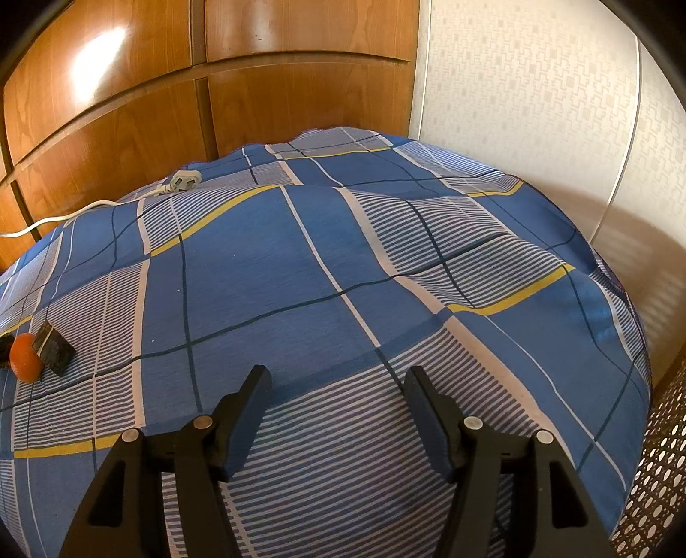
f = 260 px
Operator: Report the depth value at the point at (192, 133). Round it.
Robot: 30 centimetres
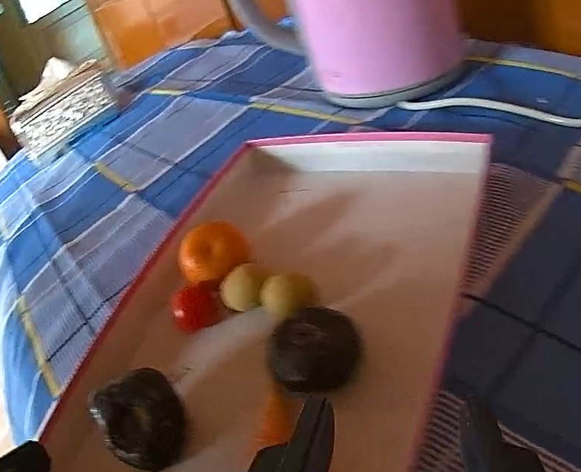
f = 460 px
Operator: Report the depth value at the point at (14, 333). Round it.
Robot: 36 centimetres
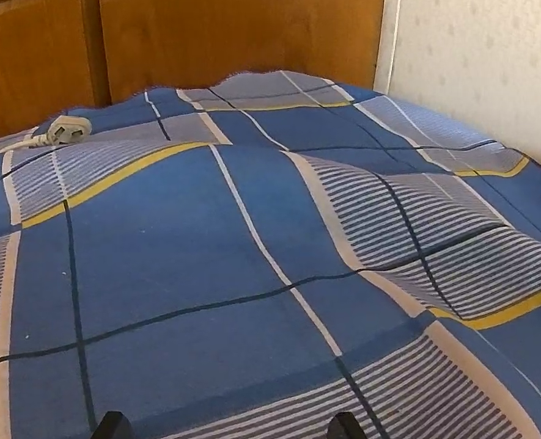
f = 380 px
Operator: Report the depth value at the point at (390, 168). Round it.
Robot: 29 centimetres
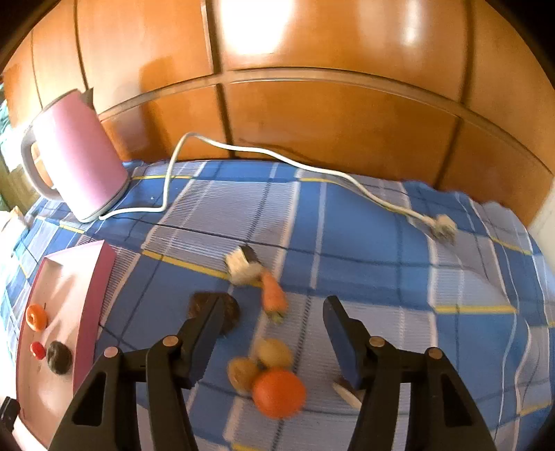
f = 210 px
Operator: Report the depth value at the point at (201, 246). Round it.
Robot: 24 centimetres
